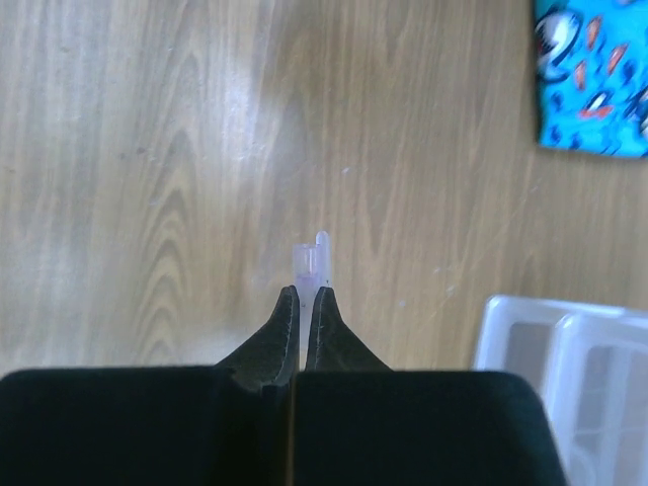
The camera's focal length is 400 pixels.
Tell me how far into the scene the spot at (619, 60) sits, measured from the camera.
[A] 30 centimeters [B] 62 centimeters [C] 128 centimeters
[A] 30 centimeters
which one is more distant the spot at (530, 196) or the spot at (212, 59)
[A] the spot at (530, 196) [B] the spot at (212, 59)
[A] the spot at (530, 196)
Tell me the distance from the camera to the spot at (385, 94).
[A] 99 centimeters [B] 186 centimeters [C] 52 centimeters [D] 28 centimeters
[D] 28 centimeters
